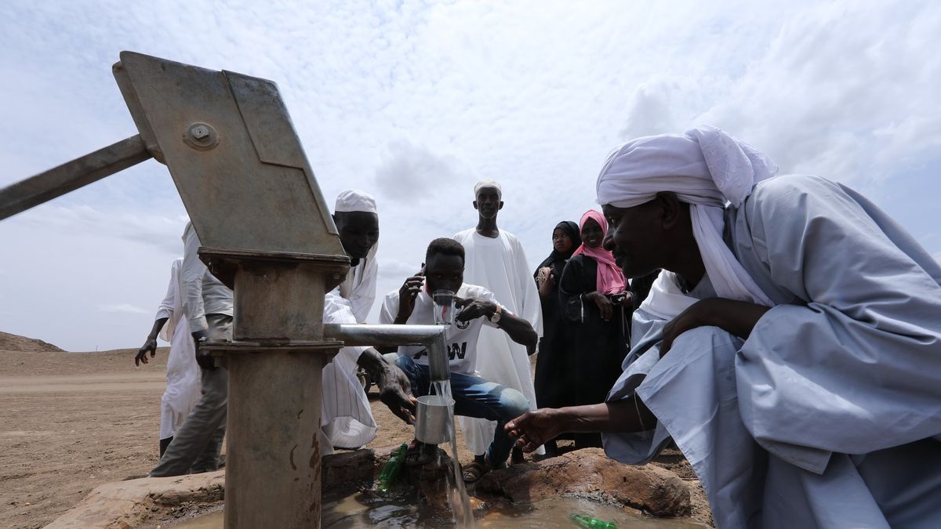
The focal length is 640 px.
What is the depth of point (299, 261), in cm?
111.7
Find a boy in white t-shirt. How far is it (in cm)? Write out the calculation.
Pixel: (458, 347)
Edges: (428, 246), (492, 468)
Span in the image = sqrt((492 - 428)^2 + (468 - 246)^2) = 231 px
Physical span ≈ 97.3 cm
Depth = focal length * physical span / span in the image = 640 * 97.3 / 231 = 269.6 cm
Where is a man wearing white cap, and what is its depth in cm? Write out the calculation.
Pixel: (517, 298)
Edges: (491, 180), (514, 462)
Span in the image = sqrt((514 - 491)^2 + (462 - 180)^2) = 283 px
Physical span ≈ 153.6 cm
Depth = focal length * physical span / span in the image = 640 * 153.6 / 283 = 347.4 cm
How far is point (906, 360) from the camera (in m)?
1.099
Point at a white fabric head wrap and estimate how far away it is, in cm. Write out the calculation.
Pixel: (692, 183)
Edges: (641, 139), (772, 304)
Span in the image = sqrt((772 - 641)^2 + (304 - 139)^2) = 211 px
Physical span ≈ 45.1 cm
Depth = focal length * physical span / span in the image = 640 * 45.1 / 211 = 136.8 cm
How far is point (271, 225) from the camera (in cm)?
112.6
